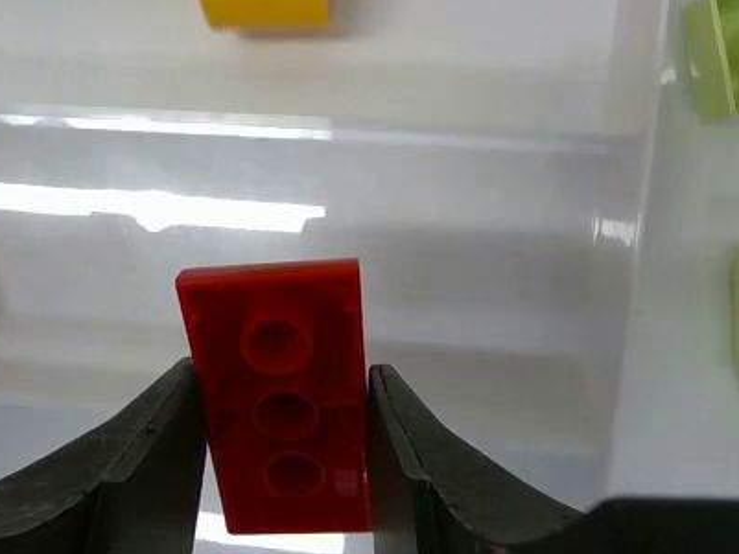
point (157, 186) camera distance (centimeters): 21.5
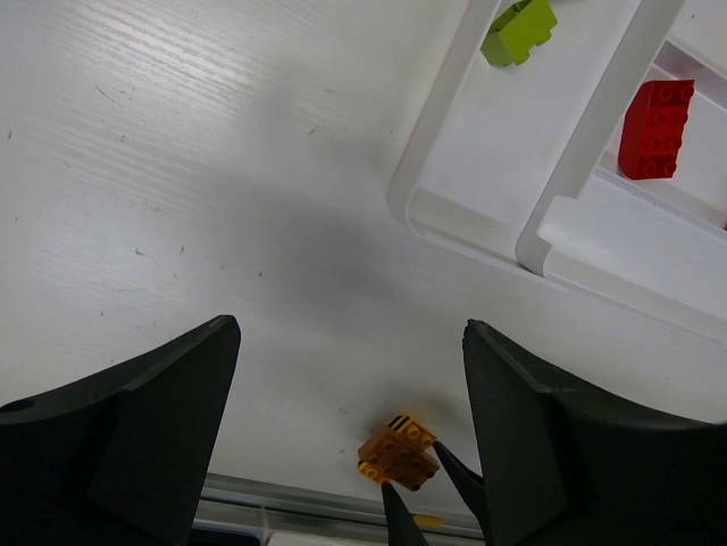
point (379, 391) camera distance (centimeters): 35.6
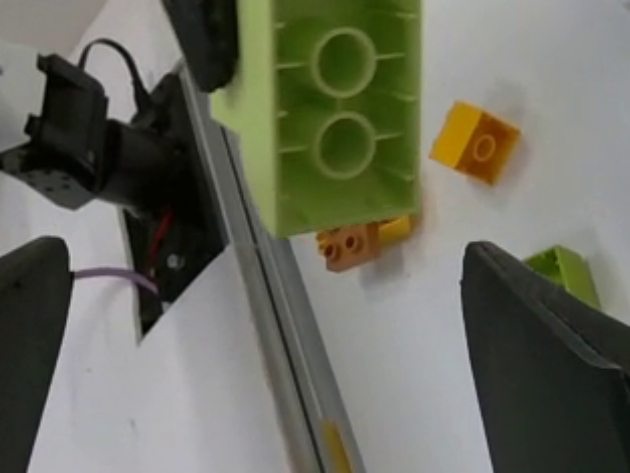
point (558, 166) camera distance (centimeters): 36.8
